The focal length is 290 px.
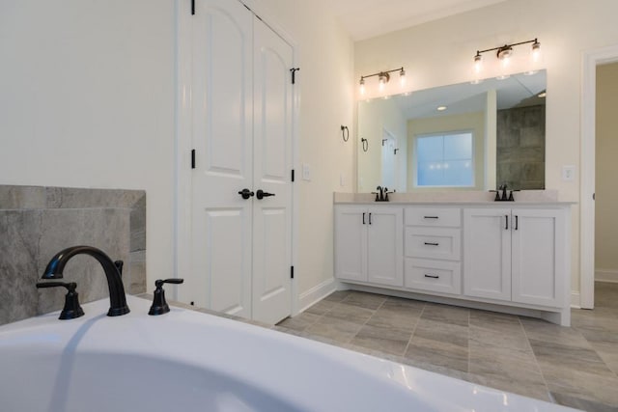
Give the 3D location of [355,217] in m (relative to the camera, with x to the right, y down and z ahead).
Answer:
(0.44, 0.11, 2.73)

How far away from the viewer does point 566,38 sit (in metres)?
2.37

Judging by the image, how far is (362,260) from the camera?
2.69 meters

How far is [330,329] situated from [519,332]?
48.4 inches

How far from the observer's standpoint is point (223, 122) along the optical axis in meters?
1.58

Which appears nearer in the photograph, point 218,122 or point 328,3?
point 218,122

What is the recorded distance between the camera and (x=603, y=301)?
247cm

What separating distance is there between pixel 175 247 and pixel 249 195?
57cm

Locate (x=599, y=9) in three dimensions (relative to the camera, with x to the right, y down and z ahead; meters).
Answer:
(2.28, -1.55, 2.28)

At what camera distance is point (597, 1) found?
7.51ft

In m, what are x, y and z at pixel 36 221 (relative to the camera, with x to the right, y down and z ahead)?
(-0.81, 0.05, 0.87)

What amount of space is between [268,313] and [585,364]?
5.77 ft

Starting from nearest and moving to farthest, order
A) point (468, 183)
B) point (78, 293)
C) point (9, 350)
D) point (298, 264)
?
point (9, 350) < point (78, 293) < point (298, 264) < point (468, 183)

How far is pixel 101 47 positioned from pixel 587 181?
320cm

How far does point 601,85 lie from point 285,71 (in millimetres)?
3687

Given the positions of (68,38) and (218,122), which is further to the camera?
(218,122)

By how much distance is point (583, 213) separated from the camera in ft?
7.51

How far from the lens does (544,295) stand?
2016 millimetres

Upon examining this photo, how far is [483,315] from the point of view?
220 cm

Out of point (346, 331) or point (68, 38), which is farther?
point (346, 331)

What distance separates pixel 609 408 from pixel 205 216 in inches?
57.6

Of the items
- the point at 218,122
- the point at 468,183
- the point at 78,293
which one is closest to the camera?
the point at 78,293

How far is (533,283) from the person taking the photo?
6.73ft
